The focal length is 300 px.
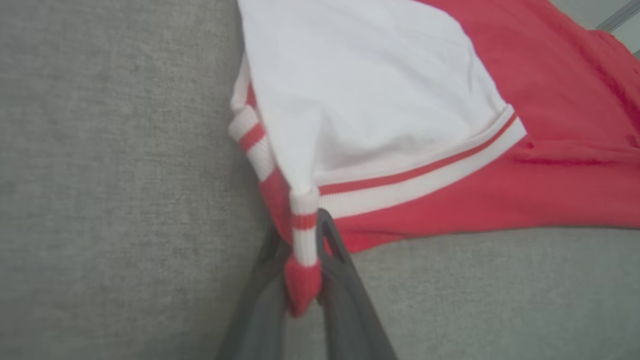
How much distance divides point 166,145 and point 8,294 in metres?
0.052

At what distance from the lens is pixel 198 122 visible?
0.097 m

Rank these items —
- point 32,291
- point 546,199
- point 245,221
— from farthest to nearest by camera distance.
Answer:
point 546,199, point 245,221, point 32,291

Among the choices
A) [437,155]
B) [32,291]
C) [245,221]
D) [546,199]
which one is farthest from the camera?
[546,199]

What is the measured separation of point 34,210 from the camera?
69mm

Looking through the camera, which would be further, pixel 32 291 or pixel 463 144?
pixel 463 144

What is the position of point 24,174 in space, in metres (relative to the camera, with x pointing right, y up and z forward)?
(-0.074, 0.002, 0.071)

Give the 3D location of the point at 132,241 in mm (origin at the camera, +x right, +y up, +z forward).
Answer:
(-50, -16, 77)

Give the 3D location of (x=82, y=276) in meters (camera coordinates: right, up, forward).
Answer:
(-0.059, -0.024, 0.070)

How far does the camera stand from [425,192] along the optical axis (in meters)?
0.143

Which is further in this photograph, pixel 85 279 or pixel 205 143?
pixel 205 143

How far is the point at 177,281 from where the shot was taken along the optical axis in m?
0.079

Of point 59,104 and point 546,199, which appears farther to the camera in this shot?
point 546,199

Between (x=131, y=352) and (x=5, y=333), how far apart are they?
0.089 ft

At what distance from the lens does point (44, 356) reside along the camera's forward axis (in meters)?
0.061

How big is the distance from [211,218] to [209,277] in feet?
0.057

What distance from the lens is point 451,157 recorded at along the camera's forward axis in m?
0.152

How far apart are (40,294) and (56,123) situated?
4.5cm

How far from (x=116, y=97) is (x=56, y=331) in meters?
0.065

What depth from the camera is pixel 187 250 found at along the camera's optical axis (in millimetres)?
83

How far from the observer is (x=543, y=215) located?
0.191 meters

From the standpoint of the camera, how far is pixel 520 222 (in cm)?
18.1

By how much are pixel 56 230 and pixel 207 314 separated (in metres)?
0.043
